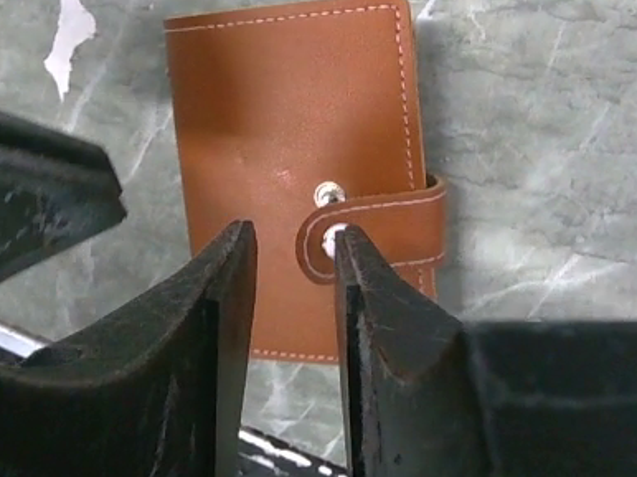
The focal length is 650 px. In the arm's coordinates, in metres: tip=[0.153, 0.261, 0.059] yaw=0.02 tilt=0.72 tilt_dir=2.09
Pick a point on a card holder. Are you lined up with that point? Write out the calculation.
Card holder: pixel (294, 96)
Spot straight below the gripper: (342, 201)
Error right in the picture ≈ -0.014 m
Error up in the picture ≈ 0.026 m
Picture right, in the arm's axes = (cos(yaw), sin(yaw)) = (cos(0.02), sin(0.02)) = (1.000, 0.020)
Picture up, in the arm's axes = (-sin(yaw), cos(yaw)) = (-0.020, 1.000)
Move = error right · picture right + error up · picture up = -0.014 · (1.000, 0.020) + 0.026 · (-0.020, 1.000) = (-0.015, 0.026) m
Goal = tip + move = (0.153, 0.261) + (-0.015, 0.026) = (0.138, 0.287) m
Length of the move = √((-0.015)² + 0.026²) = 0.030 m
Lined up (within 0.02 m)? 0.030 ≥ 0.02, so no
